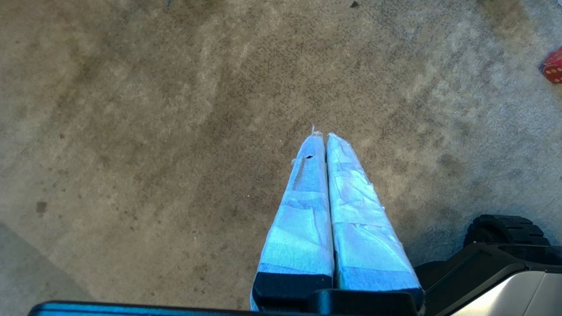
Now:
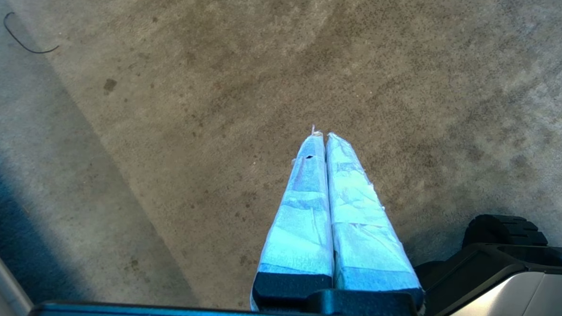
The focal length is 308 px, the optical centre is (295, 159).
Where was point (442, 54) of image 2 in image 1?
[336, 84]
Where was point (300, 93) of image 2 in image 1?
[215, 161]
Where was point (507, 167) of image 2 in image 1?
[435, 170]
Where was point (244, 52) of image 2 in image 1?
[152, 140]
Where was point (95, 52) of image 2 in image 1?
[17, 182]
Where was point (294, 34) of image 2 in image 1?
[192, 110]
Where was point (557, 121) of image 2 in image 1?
[468, 112]
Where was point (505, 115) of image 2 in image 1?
[417, 121]
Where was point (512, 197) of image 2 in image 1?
[450, 196]
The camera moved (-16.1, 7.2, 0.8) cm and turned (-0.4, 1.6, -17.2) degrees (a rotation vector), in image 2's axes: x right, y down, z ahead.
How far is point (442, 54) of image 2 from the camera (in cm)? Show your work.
Same point in image 1: (336, 84)
Lens distortion: small
Corrected for the turn = (336, 84) rotated by (0.4, -1.6, 17.2) degrees = (348, 96)
Disparity in x = 348 - 442 = -94 px
Pixels from centre = 348 - 295 = 53 px
Depth = (focal length * move right - pixels from centre * move ahead) / disparity = (308 * (-16.1) - 53 * 0.8) / (-94) = (-4958.8 - 42.4) / (-94) = -5001.2 / (-94) = 53.2 cm
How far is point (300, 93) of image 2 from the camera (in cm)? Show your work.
Same point in image 1: (215, 161)
Lens distortion: small
Corrected for the turn = (215, 161) rotated by (0.4, -1.6, 17.2) degrees = (209, 134)
Disparity in x = 209 - 300 = -91 px
Pixels from centre = 209 - 295 = -86 px
Depth = (focal length * move right - pixels from centre * move ahead) / disparity = (308 * (-16.1) - (-86) * 0.8) / (-91) = (-4958.8 - (-68.8)) / (-91) = -4890 / (-91) = 53.7 cm
